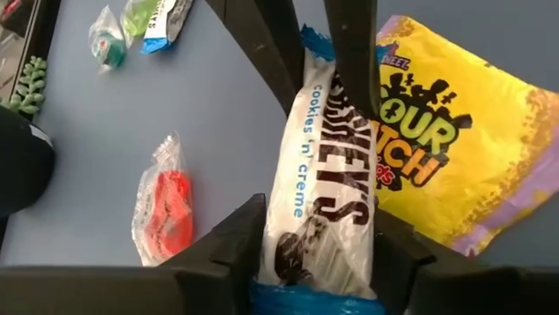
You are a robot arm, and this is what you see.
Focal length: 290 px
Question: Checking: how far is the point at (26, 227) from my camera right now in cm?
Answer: roughly 24.3 centimetres

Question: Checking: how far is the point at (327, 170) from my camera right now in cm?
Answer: roughly 7.1 centimetres

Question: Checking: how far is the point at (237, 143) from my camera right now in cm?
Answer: roughly 14.5 centimetres

